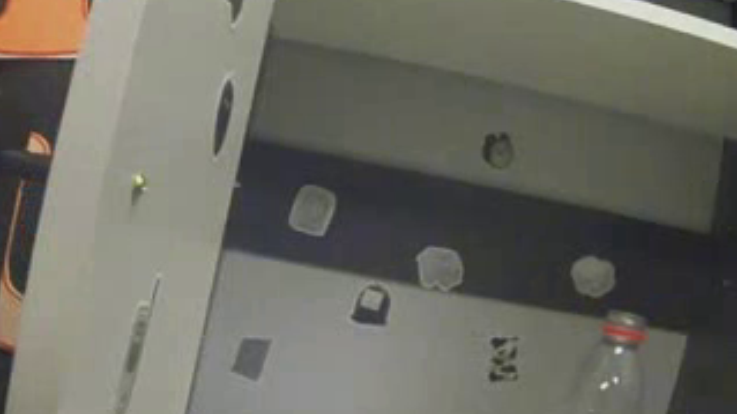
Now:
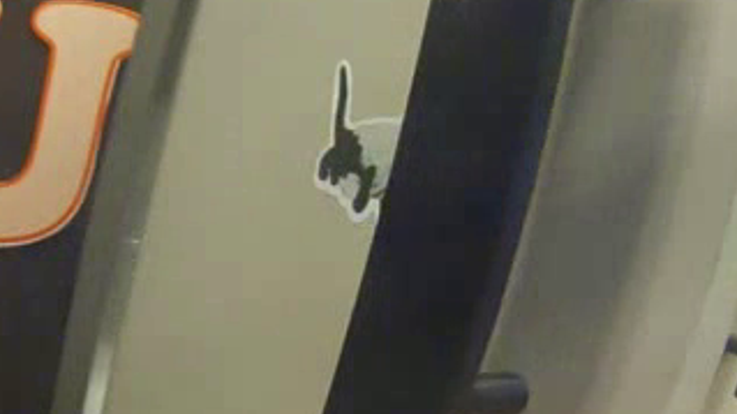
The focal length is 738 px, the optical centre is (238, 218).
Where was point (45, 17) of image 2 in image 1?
hidden
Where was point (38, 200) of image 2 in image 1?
hidden
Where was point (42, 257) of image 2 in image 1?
hidden
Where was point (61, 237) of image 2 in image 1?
hidden
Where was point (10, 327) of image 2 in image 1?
out of view
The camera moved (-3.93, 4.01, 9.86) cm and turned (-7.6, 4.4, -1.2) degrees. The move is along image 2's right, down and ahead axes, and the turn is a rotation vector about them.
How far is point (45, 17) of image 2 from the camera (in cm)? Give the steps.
In image 1: hidden, so can't triangulate
Depth ≈ 76.1 cm
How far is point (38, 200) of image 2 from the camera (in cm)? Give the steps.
In image 1: hidden, so can't triangulate
Depth ≈ 78.4 cm
